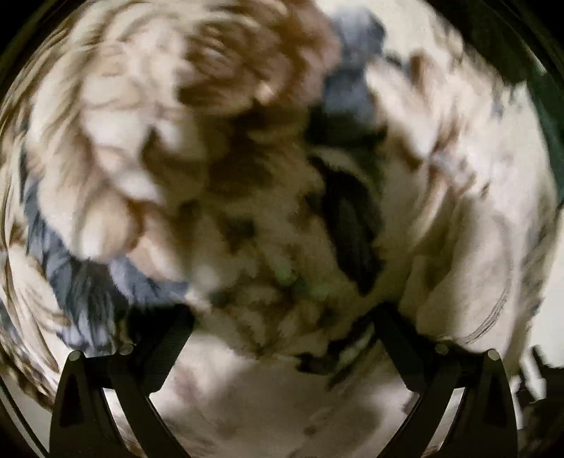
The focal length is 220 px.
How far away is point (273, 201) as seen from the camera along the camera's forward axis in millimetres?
78

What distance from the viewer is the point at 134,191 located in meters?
0.066

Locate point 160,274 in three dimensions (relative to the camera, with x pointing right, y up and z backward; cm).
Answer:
(-4.6, -1.3, -7.2)

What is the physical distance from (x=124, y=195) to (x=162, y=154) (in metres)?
0.021

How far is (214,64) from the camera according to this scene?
6.1 cm

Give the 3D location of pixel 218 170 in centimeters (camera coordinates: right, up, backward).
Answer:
(-2.3, 2.4, -7.2)

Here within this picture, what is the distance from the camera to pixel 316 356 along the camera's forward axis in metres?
0.092

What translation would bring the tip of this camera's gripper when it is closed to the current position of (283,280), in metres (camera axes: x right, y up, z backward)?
(0.000, 0.019, 0.048)

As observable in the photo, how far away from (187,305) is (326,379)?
3.16 inches

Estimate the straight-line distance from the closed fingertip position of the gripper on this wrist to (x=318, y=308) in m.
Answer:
0.046

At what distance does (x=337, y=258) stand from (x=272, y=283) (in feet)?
0.092

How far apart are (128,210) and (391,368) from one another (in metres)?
0.150

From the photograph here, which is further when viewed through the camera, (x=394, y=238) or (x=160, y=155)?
(x=394, y=238)

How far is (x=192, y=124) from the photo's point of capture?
0.066m

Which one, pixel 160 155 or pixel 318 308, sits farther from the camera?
pixel 318 308

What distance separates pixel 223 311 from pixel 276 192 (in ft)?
0.164

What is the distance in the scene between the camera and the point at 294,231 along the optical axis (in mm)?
81

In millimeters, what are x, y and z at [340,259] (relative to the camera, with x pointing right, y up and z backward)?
(24, -8, -87)

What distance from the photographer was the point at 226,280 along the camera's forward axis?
0.256 feet

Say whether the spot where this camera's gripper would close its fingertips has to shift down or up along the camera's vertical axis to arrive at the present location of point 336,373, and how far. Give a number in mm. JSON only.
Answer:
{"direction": "down", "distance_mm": 36}

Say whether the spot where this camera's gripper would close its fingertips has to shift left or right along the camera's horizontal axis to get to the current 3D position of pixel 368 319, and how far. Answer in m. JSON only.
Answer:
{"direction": "right", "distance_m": 0.042}

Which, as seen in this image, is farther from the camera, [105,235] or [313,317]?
[313,317]

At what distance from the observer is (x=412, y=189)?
3.53 inches

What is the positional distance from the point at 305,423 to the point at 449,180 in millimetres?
165

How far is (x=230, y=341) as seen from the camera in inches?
3.22
